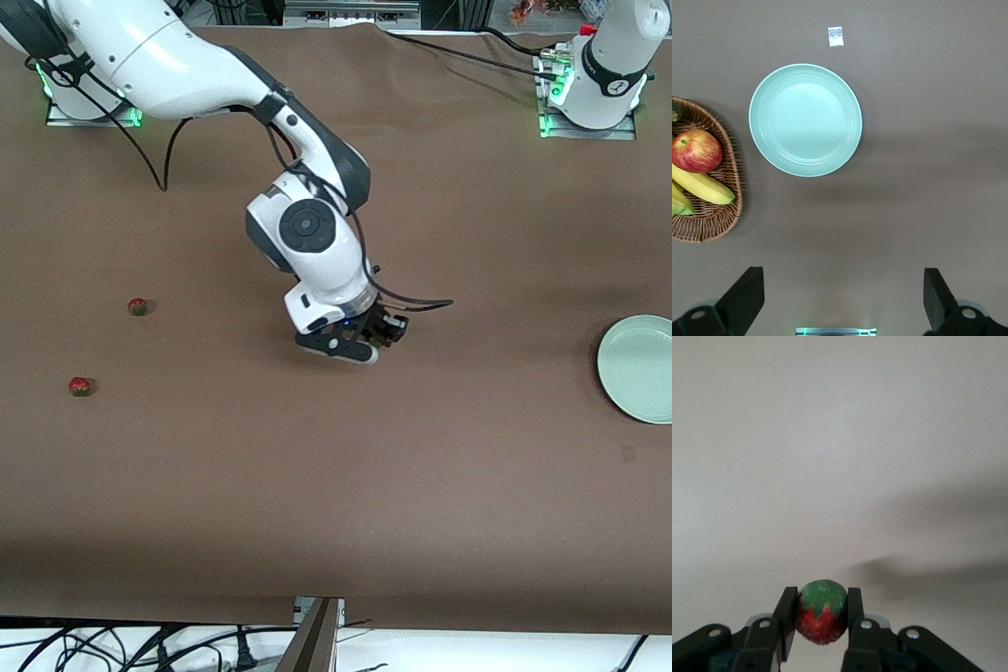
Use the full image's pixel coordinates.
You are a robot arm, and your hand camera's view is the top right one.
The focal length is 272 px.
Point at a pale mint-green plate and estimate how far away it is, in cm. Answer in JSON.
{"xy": [806, 119], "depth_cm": 49.5}
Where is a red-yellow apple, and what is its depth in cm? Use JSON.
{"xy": [695, 151], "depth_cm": 43.6}
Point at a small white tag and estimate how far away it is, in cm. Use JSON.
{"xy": [836, 36], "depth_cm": 45.7}
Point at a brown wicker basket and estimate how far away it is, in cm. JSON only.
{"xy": [724, 210], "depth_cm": 53.9}
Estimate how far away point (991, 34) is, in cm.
46.0
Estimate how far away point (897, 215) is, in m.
0.560
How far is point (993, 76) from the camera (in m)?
0.481
